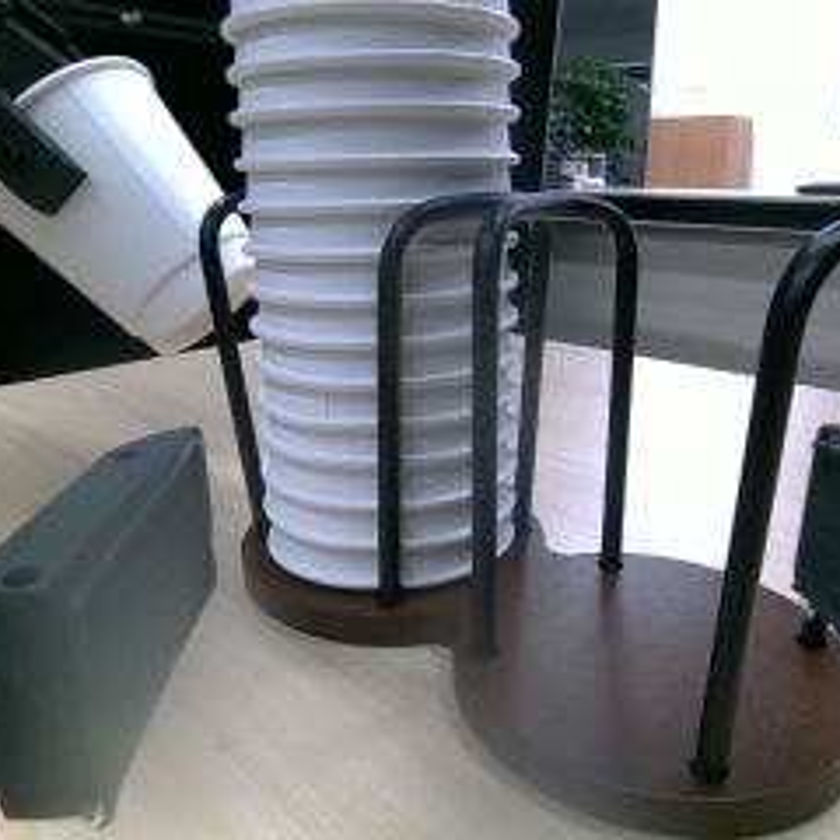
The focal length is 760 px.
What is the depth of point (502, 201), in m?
0.184
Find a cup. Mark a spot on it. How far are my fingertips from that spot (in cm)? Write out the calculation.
Where the fingertips would meet: at (499, 478), depth ~ 11.2 cm
Cup: at (117, 239), depth ~ 28.5 cm
Ahead = object depth - fingertip depth = 28.5 - 11.2 = 17.3 cm
Right of the fingertips ~ -13.0 cm
Down from the fingertips ~ -7.7 cm
Straight-line distance = sqrt(ahead**2 + right**2 + down**2) = sqrt(17.3**2 + (-13.0)**2 + (-7.7)**2) = 23.0 cm
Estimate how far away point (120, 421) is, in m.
0.437
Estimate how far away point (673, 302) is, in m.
1.578
